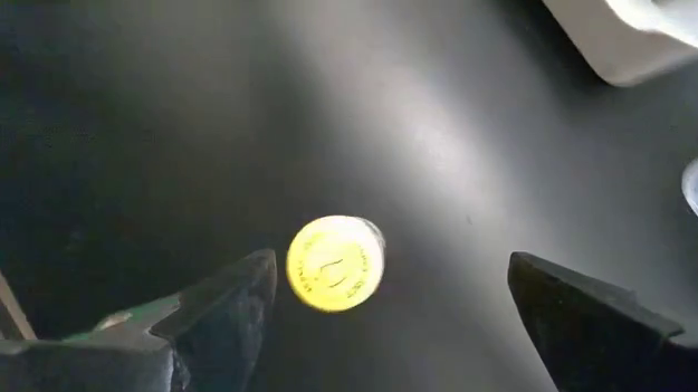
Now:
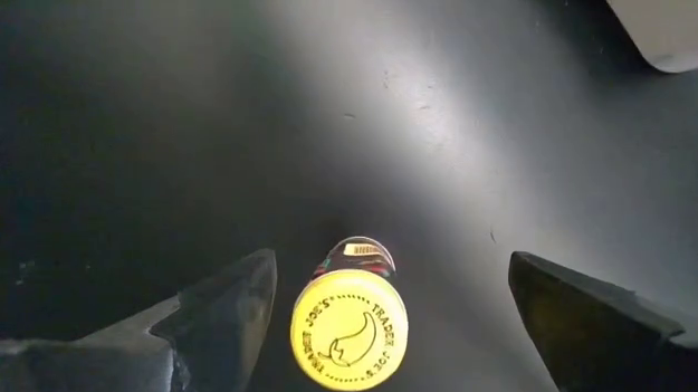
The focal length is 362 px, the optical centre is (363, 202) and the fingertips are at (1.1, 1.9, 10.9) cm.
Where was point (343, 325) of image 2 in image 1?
[329, 254]
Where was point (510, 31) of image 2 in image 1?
[486, 53]
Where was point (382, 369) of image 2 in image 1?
[358, 291]
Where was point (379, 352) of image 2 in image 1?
[356, 277]
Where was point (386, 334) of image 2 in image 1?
[363, 263]
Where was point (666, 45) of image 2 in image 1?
[610, 61]
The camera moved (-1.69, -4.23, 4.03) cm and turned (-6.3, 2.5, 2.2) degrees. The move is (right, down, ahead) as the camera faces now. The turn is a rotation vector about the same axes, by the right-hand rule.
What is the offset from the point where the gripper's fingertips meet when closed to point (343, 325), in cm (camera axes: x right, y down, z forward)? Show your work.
Match in image 1: (329, 254)
Lens distortion: small
With the camera's turn undone = (329, 254) rotated by (6.3, -2.5, -2.2) degrees = (315, 216)
Shift in y = 216 - 325 = -109 px
Pixels from centre = 216 - 202 = 14 px
Depth = (focal length · move down - pixels from centre · move ahead) / shift = (362 · (-4.23) - 14 · 4.03) / (-109) = (-1531.26 - 56.42) / (-109) = -1587.68 / (-109) = 14.6 cm
Right of the camera = (x - centre x) · depth / focal length = (343 - 363) · 14.6 / 362 = -0.8 cm
Down from the camera = (y - centre y) · depth / focal length = (325 - 202) · 14.6 / 362 = 5.0 cm
Offset = (right, down, depth) - fingertips = (-0.8, 5.0, 14.6) - (1.1, 1.9, 10.9) = (-1.9, 3.1, 3.7) cm
Between the fingers? no
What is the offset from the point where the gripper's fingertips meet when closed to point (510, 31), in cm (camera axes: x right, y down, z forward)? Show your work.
Match in image 1: (486, 53)
Lens distortion: small
With the camera's turn undone = (486, 53) rotated by (6.3, -2.5, -2.2) degrees = (468, 2)
Shift in x = 468 - 510 = -42 px
Pixels from centre = 468 - 363 = 105 px
Depth = (focal length · move right - pixels from centre · move ahead) / shift = (362 · (-1.69) - 105 · 4.03) / (-42) = (-611.78 - 423.15) / (-42) = -1034.93 / (-42) = 24.6 cm
Right of the camera ≈ 10.1 cm
Down from the camera ≈ -11.7 cm
Offset = (right, down, depth) - fingertips = (10.1, -11.7, 24.6) - (1.1, 1.9, 10.9) = (9.0, -13.6, 13.7) cm
Between the fingers? no
